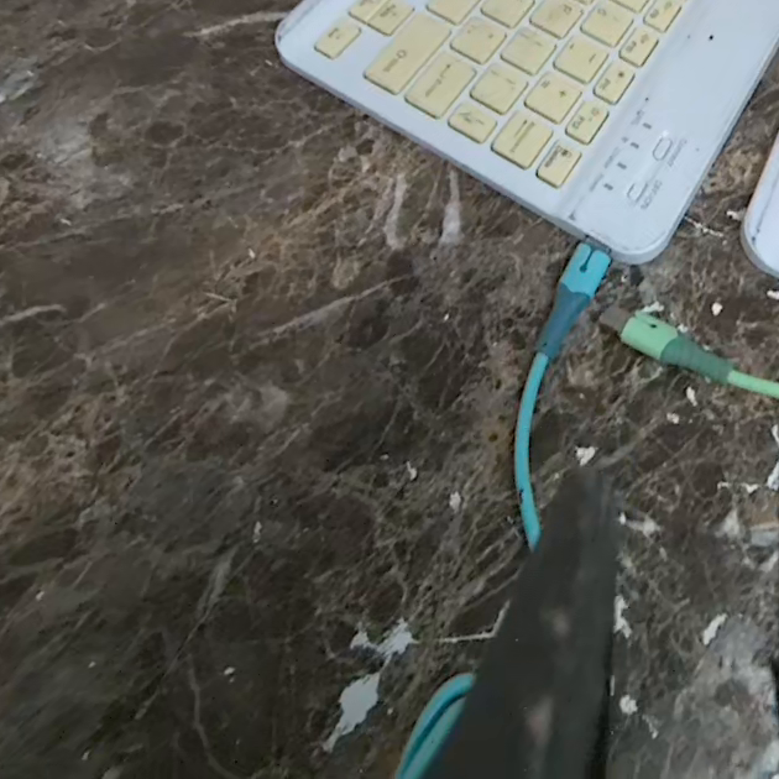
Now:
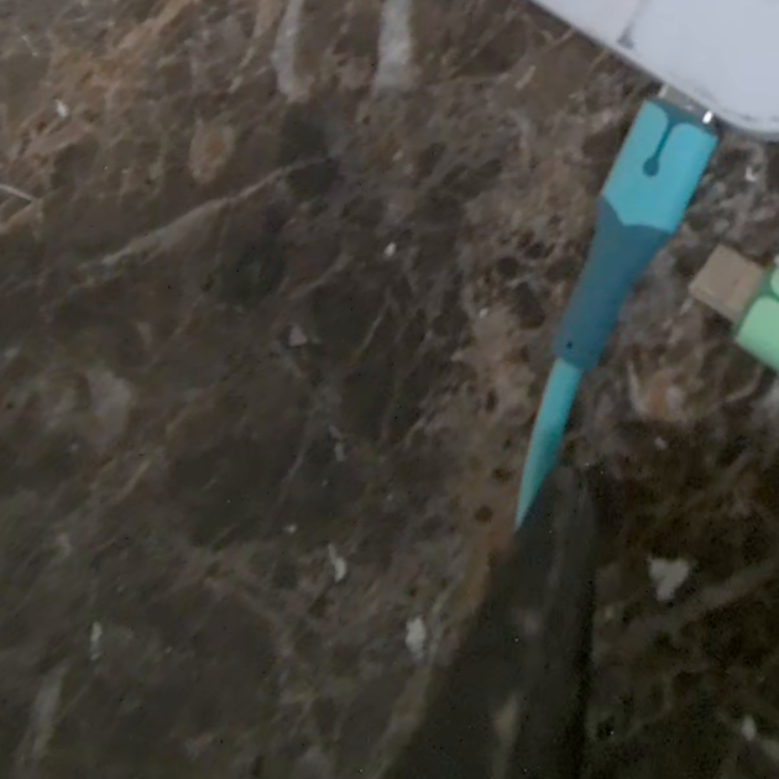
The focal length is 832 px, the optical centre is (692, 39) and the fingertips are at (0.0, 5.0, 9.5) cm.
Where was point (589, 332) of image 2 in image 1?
[551, 343]
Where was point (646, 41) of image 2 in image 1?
[581, 218]
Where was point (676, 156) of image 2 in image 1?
[595, 264]
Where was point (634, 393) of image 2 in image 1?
[570, 375]
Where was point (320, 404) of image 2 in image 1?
[405, 393]
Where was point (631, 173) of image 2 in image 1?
[574, 271]
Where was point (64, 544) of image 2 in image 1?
[239, 482]
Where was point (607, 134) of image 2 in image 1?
[558, 262]
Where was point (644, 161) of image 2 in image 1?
[580, 266]
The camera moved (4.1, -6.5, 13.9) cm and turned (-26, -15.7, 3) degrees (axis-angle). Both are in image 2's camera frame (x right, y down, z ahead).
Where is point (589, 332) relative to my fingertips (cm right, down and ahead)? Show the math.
Match in image 1: (551, 343)
Lens distortion: small
Corrected for the turn = (551, 343) rotated by (26, 15.7, -3) degrees = (791, -50)
Parallax in y = -50 - 332 = -382 px
Pixels from centre = -50 - 39 = -89 px
Depth = (focal length * move down - pixels from centre * move ahead) / parallax = (832 * (-6.5) - (-89) * 13.9) / (-382) = (-5408 - (-1237.1)) / (-382) = -4170.9 / (-382) = 10.9 cm
Right of the camera ≈ -1.4 cm
Down from the camera ≈ 3.6 cm
From the fingertips = (right, down, depth) - fingertips = (-1.4, 3.6, 10.9) - (0.0, 5.0, 9.5) = (-1.4, -1.4, 1.4) cm
Between the fingers? no
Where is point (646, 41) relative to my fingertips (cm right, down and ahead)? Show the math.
Match in image 1: (581, 218)
Lens distortion: small, but non-square pixels can throw off triangulation
Depth by eye ≈ 10.7 cm
Right of the camera = (x - centre x) * depth / focal length = (646 - 692) * 10.7 / 832 = -0.6 cm
Down from the camera = (y - centre y) * depth / focal length = (41 - 39) * 10.7 / 832 = 0.0 cm
From the fingertips = (right, down, depth) - fingertips = (-0.6, 0.0, 10.7) - (0.0, 5.0, 9.5) = (-0.6, -5.0, 1.2) cm
Between the fingers? no
